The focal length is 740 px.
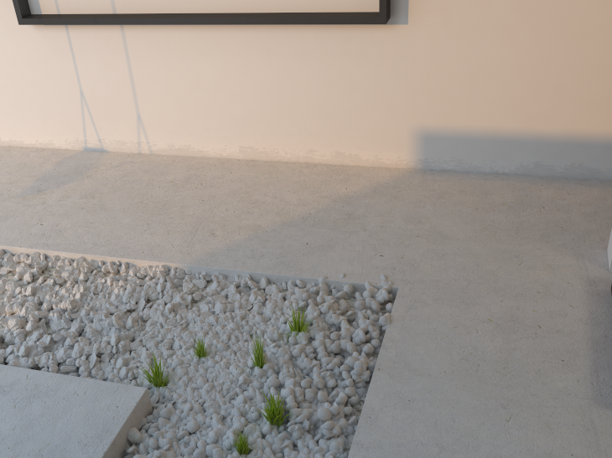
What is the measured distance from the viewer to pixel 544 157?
3.68 m

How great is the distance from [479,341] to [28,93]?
9.85 feet

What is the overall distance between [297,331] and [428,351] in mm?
482

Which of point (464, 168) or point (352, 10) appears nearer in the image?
point (352, 10)

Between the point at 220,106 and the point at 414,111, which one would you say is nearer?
the point at 414,111

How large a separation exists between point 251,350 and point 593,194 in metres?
1.85

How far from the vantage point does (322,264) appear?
3.14m

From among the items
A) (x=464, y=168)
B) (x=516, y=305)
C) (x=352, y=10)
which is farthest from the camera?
(x=464, y=168)

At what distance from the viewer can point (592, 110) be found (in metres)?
3.51

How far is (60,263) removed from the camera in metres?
3.31

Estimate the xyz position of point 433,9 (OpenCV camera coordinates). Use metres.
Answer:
(0.57, -0.98, 3.48)

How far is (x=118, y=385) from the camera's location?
2.43 meters

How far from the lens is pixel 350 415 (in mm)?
2418

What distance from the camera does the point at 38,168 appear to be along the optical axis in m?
4.18

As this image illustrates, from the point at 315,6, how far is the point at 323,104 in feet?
1.59

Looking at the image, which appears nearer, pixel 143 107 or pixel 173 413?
pixel 173 413

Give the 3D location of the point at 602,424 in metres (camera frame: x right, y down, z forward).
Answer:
(0.90, 0.60, 2.26)

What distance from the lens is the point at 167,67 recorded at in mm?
3964

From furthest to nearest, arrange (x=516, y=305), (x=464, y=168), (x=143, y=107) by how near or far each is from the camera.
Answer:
(x=143, y=107) > (x=464, y=168) > (x=516, y=305)

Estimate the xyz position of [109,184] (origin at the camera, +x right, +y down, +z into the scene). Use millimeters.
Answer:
(-1053, -238, 3945)

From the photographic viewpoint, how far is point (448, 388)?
244 centimetres

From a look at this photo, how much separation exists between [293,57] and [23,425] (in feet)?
7.37

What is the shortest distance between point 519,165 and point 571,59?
1.79 ft
